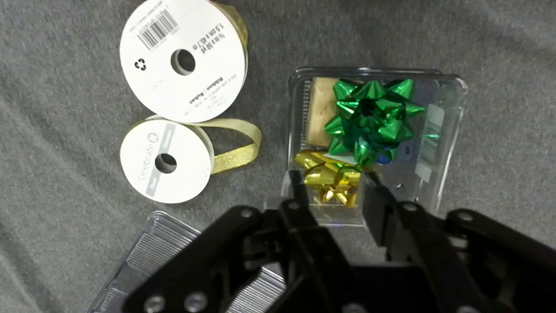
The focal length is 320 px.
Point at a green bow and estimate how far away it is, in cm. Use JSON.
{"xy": [367, 127], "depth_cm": 21.4}
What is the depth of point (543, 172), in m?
0.312
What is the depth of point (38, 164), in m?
0.315
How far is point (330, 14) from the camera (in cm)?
25.8
